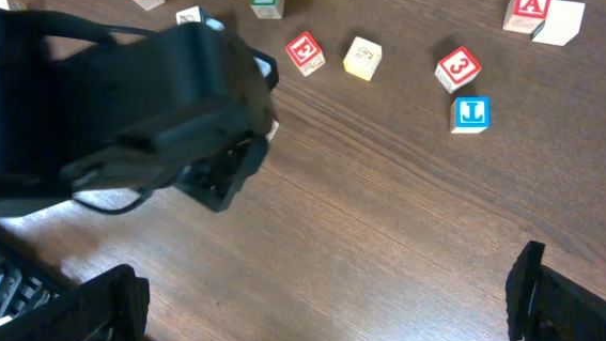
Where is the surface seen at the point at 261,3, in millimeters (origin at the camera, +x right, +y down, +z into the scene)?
(-48, -191, 392)

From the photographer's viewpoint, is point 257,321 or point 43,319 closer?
point 43,319

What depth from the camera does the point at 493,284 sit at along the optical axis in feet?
1.137

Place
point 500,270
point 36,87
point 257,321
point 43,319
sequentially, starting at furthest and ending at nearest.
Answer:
point 257,321 → point 500,270 → point 36,87 → point 43,319

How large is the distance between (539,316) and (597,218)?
0.343 metres

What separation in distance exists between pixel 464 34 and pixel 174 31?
1.094ft

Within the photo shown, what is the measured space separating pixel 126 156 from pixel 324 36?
0.298 meters

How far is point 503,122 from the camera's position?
35.6 centimetres

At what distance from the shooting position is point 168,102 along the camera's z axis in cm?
15.0

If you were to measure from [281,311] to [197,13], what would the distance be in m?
0.360

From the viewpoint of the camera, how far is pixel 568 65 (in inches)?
13.70

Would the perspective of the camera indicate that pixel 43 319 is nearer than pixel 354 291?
Yes

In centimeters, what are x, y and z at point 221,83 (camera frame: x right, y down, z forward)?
(-3.5, -3.7, 14.8)

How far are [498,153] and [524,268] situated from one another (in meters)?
0.311

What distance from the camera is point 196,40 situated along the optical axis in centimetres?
14.9

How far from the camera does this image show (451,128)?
1.181ft

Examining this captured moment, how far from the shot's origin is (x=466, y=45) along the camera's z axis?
1.217 feet

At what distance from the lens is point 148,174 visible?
8.29 inches

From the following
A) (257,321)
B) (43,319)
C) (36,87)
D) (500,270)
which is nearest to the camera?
(43,319)

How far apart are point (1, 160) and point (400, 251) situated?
13.18 inches

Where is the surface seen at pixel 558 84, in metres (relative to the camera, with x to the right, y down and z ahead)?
(0.265, -0.089, 0.348)

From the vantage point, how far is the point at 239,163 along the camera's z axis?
0.875 ft

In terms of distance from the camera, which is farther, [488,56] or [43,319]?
[488,56]
